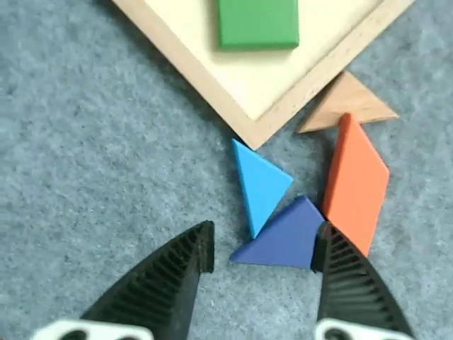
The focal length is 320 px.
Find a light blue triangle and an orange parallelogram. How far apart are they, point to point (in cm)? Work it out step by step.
Light blue triangle: pixel (261, 184), depth ≈ 14.8 cm
Orange parallelogram: pixel (355, 180), depth ≈ 14.5 cm
Offset in the image plane ≈ 4.2 cm
Depth offset = 14.8 - 14.5 = 0.3 cm
Straight-line distance = √(offset in the image plane² + depth offset²) = √(4.2² + 0.3²) = 4.2 cm
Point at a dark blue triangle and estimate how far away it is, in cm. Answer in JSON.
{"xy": [287, 244], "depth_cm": 15.2}
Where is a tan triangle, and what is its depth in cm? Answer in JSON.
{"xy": [347, 103], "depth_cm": 14.6}
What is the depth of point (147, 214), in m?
0.15
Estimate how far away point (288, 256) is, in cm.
15.3
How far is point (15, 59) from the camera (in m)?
0.14
